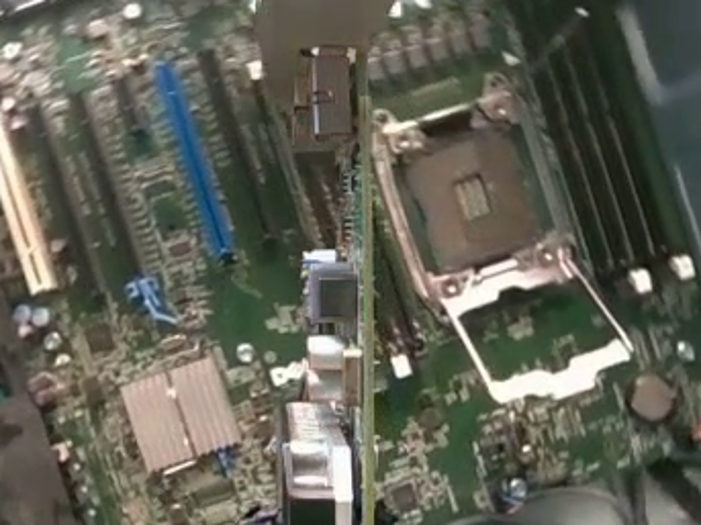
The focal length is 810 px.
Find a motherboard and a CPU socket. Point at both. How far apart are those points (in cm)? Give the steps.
Motherboard: at (148, 209), depth ≈ 36.9 cm
CPU socket: at (471, 184), depth ≈ 37.0 cm
Difference across the image ≈ 14.9 cm
Depth difference = 37.0 − 36.9 = 0.1 cm
Total distance = √(difference across the image² + depth difference²) = √(14.9² + 0.1²) = 14.9 cm
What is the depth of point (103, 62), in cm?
36.9
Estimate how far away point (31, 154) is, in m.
0.37
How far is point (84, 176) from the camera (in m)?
0.37
